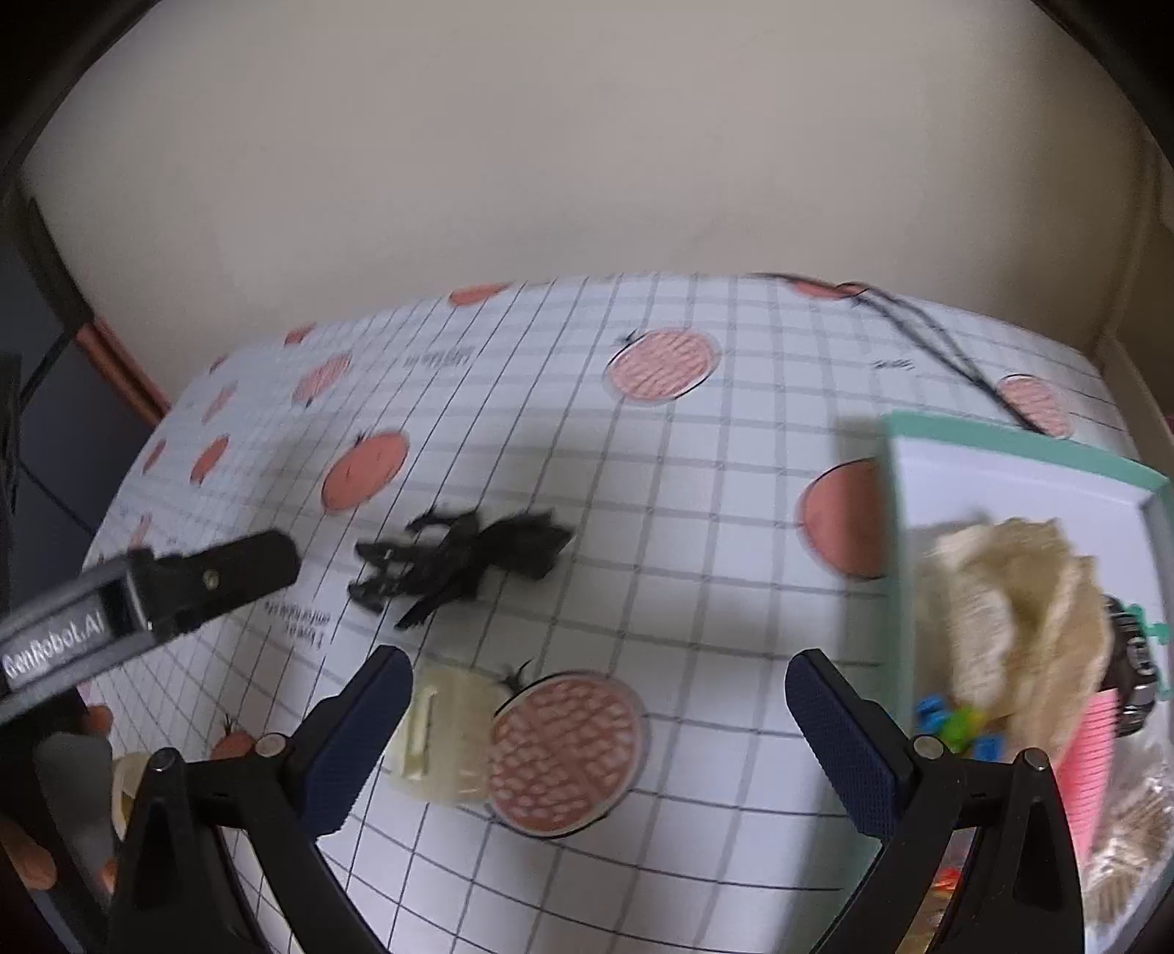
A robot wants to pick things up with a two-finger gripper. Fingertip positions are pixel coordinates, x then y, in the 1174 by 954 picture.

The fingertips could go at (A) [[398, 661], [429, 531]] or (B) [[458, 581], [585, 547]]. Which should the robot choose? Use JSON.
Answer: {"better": "A", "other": "finger_hits_object"}

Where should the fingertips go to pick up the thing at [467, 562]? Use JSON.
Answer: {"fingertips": [[481, 650], [488, 503]]}

